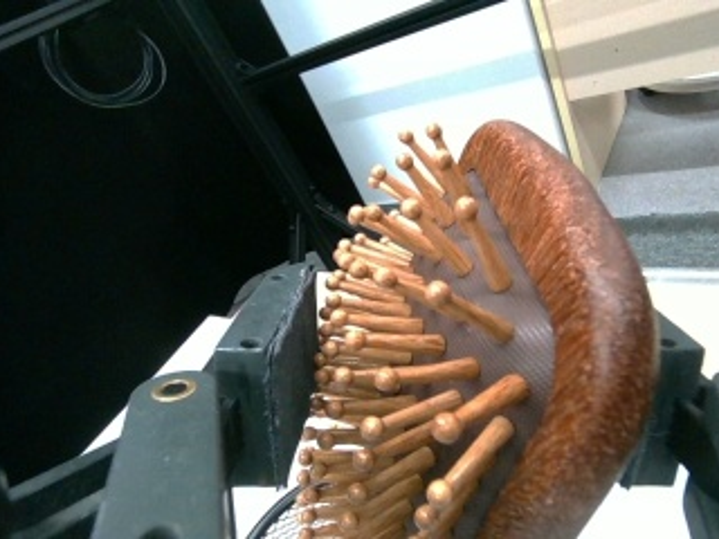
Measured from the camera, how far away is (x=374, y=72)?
56.53 inches

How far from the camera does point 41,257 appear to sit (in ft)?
3.901

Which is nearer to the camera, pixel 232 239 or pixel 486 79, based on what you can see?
pixel 486 79

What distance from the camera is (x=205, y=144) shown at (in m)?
1.421

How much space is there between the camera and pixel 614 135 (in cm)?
154.2

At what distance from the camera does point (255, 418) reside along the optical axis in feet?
0.259

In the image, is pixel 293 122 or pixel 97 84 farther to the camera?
pixel 293 122

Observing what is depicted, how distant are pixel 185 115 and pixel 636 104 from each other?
4.886 feet

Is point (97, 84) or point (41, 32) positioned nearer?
point (41, 32)

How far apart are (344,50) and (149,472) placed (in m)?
1.147

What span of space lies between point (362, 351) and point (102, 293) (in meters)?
1.364

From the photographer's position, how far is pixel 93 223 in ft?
4.145

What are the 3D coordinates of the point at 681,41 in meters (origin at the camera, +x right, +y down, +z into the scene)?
(0.706, -0.500, 1.012)

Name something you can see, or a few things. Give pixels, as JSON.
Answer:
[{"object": "wooden hairbrush", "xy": [549, 326]}]

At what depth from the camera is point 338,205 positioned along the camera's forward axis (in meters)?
1.563

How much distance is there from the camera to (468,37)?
1.211 m

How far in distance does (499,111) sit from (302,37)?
0.601 metres

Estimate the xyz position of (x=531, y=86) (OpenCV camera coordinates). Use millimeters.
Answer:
(441, -469, 1217)
